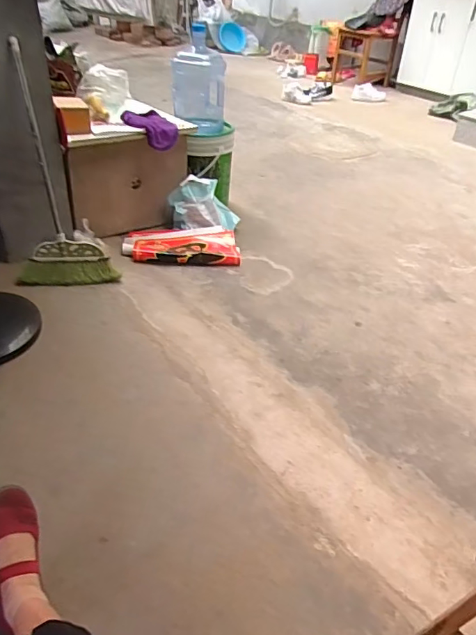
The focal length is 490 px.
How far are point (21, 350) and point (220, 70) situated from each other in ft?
4.807

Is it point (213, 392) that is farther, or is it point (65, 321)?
point (65, 321)

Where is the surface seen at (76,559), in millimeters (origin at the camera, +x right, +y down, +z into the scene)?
(-331, 495, 970)

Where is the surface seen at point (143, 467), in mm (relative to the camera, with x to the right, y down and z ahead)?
(-233, 367, 1175)

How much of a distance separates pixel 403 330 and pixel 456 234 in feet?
3.057

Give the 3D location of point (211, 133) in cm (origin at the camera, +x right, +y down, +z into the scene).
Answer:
(-12.1, -84.7, 227.1)

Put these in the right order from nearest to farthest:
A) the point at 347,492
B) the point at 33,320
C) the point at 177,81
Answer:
the point at 347,492
the point at 33,320
the point at 177,81

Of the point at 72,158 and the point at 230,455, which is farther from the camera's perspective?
the point at 72,158

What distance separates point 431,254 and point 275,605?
5.748ft

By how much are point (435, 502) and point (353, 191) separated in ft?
6.638

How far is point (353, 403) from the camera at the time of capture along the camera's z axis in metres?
1.444

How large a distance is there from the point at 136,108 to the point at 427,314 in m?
1.464

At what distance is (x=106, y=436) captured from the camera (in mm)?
1257

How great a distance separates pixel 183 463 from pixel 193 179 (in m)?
1.412

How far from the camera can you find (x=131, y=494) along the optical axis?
1.117 m

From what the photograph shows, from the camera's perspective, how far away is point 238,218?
7.733 ft

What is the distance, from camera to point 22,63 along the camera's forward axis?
1.502m

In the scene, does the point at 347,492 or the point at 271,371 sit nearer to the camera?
the point at 347,492

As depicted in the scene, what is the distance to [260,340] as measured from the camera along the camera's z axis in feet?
5.499

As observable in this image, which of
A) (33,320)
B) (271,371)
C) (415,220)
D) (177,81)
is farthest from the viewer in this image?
(415,220)

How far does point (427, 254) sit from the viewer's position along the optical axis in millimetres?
2250

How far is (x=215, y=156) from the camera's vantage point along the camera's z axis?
2.309 m

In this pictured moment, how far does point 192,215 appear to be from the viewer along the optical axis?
2.271 m
